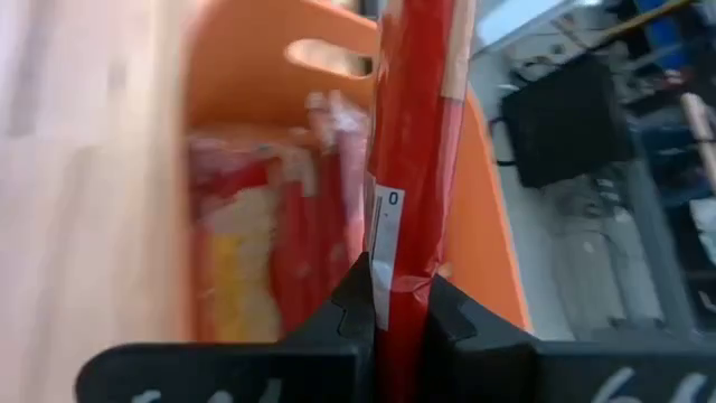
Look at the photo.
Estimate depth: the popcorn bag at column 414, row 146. 0.065 meters.
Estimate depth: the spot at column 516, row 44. 2.469 meters.
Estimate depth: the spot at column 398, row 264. 0.070 meters.
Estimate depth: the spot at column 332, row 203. 0.198 meters.
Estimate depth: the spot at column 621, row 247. 2.349 meters.
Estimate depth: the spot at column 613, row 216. 2.301 meters.
